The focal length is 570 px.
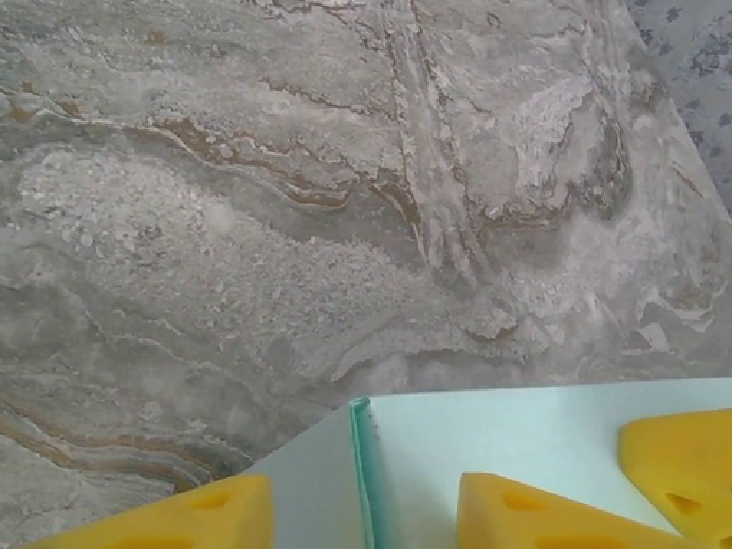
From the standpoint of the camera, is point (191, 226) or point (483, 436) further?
point (191, 226)

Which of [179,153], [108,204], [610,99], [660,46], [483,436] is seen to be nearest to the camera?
[483,436]

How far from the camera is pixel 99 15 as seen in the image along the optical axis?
0.204 metres

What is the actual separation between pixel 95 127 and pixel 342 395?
0.429ft

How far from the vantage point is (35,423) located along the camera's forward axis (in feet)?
0.505

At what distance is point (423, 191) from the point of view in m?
0.281

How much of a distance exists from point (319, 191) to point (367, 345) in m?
0.068

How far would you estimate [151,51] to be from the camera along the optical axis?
21.3 cm

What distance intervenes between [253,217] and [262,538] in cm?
14.9

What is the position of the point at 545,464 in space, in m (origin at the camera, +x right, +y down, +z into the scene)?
(0.037, 0.039, 0.114)

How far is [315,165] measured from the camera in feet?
0.802

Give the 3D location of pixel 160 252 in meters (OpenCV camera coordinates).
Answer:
(-0.070, -0.008, 0.191)

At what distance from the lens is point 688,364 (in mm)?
396

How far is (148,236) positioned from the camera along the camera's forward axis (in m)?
0.190

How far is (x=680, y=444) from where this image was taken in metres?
0.121

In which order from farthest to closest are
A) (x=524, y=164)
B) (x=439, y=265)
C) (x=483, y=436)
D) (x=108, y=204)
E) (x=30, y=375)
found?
(x=524, y=164)
(x=439, y=265)
(x=108, y=204)
(x=30, y=375)
(x=483, y=436)

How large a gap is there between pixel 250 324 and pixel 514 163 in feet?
0.668

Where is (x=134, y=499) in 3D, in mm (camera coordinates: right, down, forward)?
(-69, 67, 163)

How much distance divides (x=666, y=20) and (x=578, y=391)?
0.574 meters

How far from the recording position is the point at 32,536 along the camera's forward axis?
0.146m

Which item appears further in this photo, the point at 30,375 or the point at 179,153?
the point at 179,153

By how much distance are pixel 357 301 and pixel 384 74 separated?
0.413 ft

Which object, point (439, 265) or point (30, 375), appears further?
point (439, 265)
